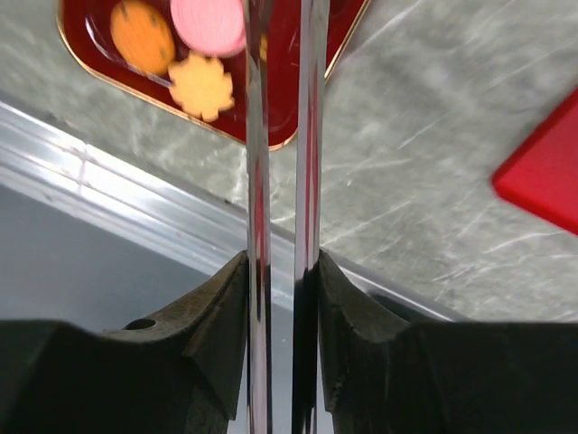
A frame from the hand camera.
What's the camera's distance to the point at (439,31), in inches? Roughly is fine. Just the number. 9
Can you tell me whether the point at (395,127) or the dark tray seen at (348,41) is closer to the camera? dark tray seen at (348,41)
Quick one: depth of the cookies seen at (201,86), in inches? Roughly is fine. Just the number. 9
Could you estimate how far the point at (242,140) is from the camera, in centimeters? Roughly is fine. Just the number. 27
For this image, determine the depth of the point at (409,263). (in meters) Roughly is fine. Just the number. 0.34
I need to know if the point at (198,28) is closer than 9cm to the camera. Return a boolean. false
